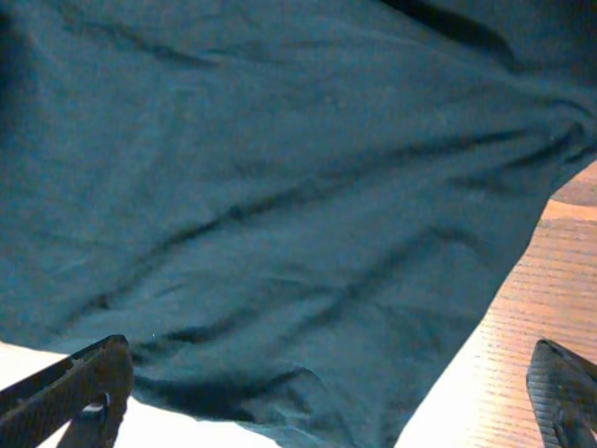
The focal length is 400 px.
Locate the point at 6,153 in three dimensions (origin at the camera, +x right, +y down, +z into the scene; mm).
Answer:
(-195, -47, 284)

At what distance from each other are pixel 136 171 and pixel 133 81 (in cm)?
5.2

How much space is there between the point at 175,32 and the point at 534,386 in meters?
0.227

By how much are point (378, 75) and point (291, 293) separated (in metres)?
0.129

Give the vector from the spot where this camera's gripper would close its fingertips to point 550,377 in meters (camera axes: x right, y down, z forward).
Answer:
(0.047, -0.001, -0.012)

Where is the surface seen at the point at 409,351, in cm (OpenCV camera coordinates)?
(6.3, 7.2, 22.3)

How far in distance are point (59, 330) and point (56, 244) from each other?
7.0 centimetres

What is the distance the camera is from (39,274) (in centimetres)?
30.5

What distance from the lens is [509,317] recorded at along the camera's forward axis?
0.200m

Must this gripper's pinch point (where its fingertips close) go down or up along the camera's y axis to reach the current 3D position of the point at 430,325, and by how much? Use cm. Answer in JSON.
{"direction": "down", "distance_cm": 2.1}

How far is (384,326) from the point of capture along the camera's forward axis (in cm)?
22.4

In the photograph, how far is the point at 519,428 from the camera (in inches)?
8.43

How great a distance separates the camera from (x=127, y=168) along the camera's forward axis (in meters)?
0.255

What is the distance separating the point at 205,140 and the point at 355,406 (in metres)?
0.182

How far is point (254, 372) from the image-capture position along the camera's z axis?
26.1 centimetres

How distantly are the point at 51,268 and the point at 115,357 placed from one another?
0.811 feet

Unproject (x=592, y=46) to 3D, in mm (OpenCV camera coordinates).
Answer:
(123, -74, 157)

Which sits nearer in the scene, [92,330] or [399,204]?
[399,204]

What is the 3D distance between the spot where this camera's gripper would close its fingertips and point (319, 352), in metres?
0.154

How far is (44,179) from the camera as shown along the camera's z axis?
11.03 inches

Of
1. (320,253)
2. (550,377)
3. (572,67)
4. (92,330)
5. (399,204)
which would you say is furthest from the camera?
(92,330)

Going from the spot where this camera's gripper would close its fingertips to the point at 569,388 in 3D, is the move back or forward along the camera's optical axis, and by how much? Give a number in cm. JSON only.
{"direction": "back", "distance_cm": 1.9}

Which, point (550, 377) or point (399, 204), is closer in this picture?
point (550, 377)

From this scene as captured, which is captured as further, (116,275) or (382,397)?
(116,275)

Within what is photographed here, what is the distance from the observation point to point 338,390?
0.804 feet

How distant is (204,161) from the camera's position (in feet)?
0.773

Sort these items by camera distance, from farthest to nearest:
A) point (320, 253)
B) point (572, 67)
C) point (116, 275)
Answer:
point (116, 275) > point (320, 253) > point (572, 67)
